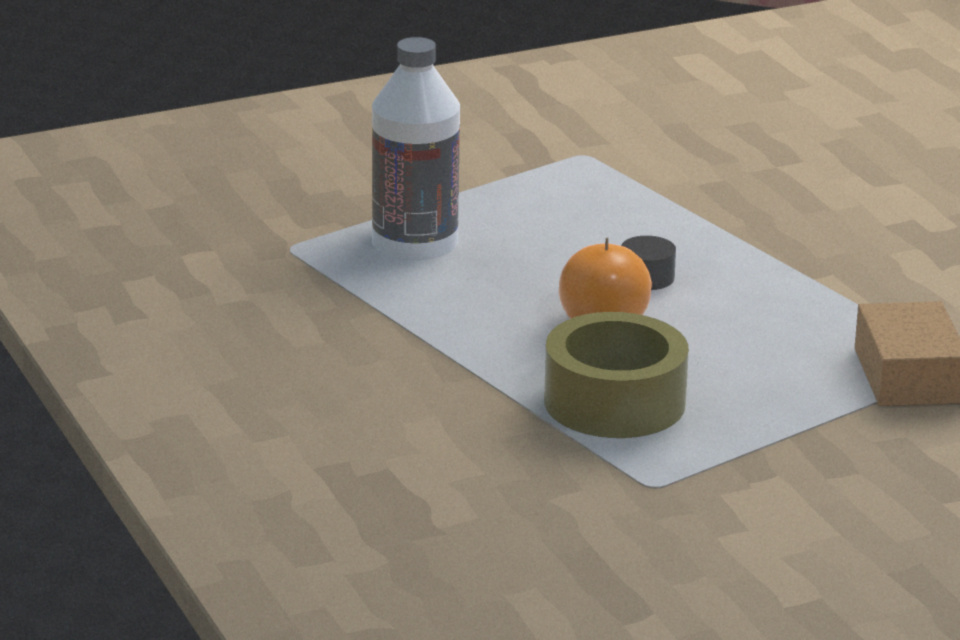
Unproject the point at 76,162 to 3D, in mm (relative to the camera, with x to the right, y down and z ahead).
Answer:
(-343, -134, 2664)

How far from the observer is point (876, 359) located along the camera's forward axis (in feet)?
7.600

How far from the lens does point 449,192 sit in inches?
98.30

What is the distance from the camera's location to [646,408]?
226.0 centimetres

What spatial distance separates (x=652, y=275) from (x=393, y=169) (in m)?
0.221

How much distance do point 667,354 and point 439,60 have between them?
2.950 meters

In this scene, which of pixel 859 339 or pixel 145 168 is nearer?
pixel 859 339

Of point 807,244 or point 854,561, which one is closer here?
point 854,561

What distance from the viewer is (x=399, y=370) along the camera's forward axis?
235.4 cm

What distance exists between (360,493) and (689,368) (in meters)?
0.304

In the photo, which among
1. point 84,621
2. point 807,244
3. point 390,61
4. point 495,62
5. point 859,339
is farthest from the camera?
point 390,61

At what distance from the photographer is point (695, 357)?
7.795ft

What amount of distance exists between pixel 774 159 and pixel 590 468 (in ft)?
1.803

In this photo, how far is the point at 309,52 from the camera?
520.7 centimetres

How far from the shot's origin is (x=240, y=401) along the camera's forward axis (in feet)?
7.573

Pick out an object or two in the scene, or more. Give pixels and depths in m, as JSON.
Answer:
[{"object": "box", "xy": [909, 352], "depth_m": 2.306}]

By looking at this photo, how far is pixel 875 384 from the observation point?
7.619 ft

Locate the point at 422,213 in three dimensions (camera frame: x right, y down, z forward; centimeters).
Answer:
(-4.6, -8.5, 249.1)
